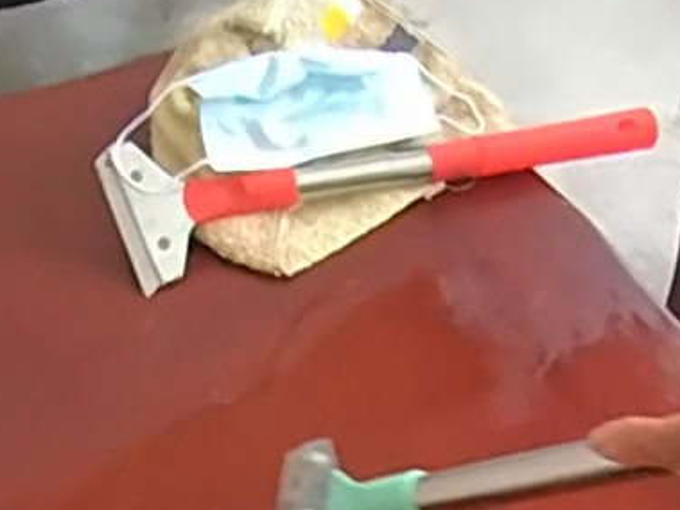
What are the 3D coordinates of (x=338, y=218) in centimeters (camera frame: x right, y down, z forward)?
(-0.1, -2.5, 74.7)

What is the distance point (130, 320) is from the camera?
0.687m

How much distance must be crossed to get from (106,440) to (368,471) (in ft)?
0.495

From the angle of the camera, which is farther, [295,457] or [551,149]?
[551,149]

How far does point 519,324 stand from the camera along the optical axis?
0.684 m

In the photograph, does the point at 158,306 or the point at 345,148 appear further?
the point at 345,148

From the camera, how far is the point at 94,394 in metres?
0.649

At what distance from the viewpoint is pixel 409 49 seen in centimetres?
84.6

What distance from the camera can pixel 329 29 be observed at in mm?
820

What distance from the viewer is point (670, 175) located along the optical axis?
1.537 meters

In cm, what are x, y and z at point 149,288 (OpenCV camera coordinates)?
(-12.1, 2.1, 70.5)

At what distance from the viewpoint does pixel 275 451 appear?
24.05 inches

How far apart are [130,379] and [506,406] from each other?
0.731ft

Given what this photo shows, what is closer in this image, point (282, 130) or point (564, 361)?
point (564, 361)

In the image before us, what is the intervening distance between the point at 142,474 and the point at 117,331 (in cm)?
11.1

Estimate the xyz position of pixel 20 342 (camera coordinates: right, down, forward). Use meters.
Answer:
(-0.196, 0.053, 0.679)

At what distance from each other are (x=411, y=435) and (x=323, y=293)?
121 millimetres

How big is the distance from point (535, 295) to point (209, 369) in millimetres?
214

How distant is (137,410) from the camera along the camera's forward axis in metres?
0.638

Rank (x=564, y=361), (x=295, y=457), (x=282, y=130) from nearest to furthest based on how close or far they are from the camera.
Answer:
(x=295, y=457) < (x=564, y=361) < (x=282, y=130)

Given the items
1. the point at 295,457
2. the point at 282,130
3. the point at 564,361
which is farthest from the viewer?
the point at 282,130

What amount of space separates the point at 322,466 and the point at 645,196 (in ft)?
3.440

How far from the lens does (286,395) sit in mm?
632
